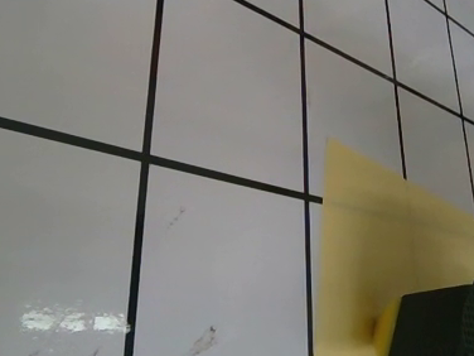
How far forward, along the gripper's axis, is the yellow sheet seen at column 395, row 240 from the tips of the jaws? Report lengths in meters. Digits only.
0.174
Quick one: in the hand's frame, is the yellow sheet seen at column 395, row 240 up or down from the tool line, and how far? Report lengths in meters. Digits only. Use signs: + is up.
-0.132
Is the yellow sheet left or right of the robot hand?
right
